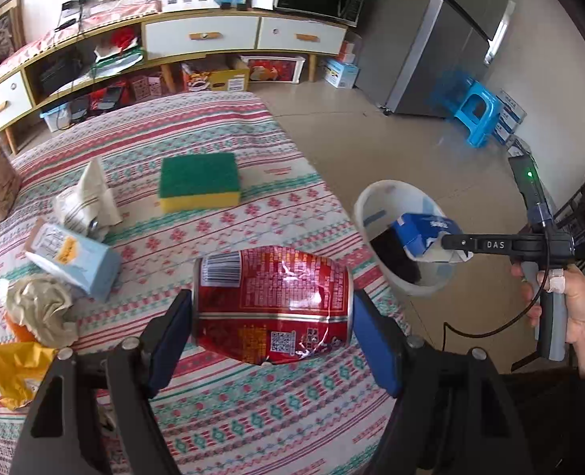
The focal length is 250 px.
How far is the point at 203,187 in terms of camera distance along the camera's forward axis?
0.23 m

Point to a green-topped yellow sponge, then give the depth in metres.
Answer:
(199, 182), 0.236 metres

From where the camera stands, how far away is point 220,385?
17.2 cm

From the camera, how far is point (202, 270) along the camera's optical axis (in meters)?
0.11

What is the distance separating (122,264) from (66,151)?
0.810ft

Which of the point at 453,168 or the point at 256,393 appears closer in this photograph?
the point at 256,393

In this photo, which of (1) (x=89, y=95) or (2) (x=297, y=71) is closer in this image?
(1) (x=89, y=95)

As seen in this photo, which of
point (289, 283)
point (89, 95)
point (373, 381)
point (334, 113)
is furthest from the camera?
point (334, 113)

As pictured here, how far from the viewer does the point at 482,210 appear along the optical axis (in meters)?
0.98

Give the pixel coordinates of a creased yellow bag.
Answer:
(15, 370)

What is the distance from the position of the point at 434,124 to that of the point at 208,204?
1.74m

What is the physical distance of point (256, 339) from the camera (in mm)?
106

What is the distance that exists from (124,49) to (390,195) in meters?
1.06

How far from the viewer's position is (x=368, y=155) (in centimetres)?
92.4

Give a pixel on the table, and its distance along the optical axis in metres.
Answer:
(218,418), 0.156 metres

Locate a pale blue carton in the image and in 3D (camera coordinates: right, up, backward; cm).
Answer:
(73, 258), at (-19.4, -2.1, -15.4)

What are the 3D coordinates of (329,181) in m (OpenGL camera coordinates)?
(0.123, 0.182, -0.784)

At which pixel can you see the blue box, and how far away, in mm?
(422, 230), 275 mm

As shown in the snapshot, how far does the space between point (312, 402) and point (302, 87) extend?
52.66 inches

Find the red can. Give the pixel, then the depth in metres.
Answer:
(272,306), 0.111 metres

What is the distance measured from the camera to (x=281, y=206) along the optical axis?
28.0 cm

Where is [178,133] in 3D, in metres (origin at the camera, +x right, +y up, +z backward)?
(-0.163, 0.152, -0.306)

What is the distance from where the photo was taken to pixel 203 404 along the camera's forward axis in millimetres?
159
